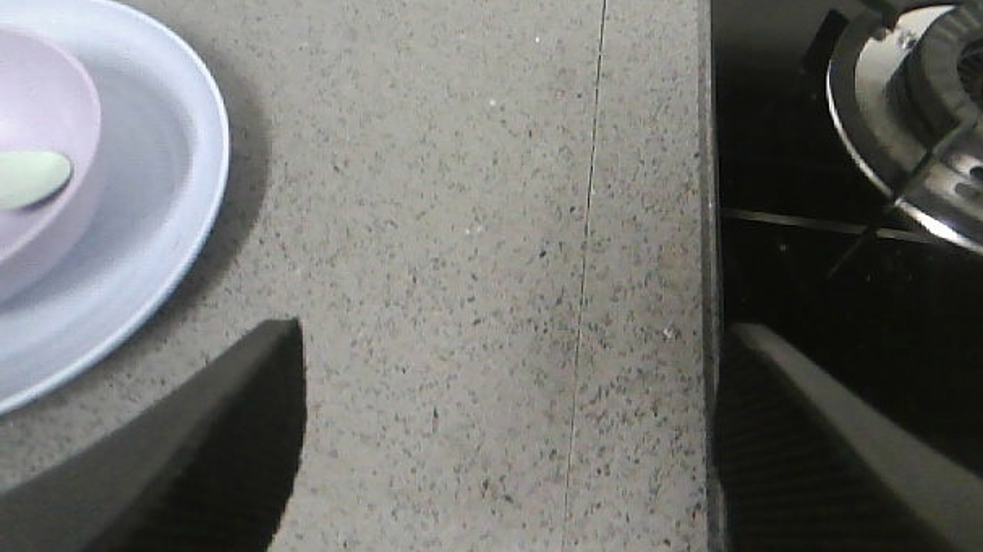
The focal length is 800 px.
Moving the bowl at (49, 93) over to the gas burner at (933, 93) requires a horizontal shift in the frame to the right.
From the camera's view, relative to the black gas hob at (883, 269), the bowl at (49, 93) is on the left.
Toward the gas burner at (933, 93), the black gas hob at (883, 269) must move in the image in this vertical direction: up.
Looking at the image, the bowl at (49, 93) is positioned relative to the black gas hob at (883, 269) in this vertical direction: up.
